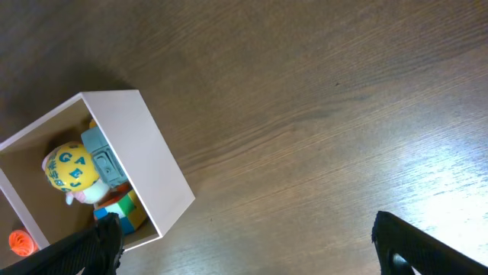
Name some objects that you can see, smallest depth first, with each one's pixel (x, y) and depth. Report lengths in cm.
white box: [123, 118]; 31.1 cm
yellow ball with letters: [69, 167]; 31.7 cm
blue-gray plastic toy: [110, 173]; 32.3 cm
colorful cube: [131, 213]; 35.5 cm
orange bottle cap: [20, 242]; 45.0 cm

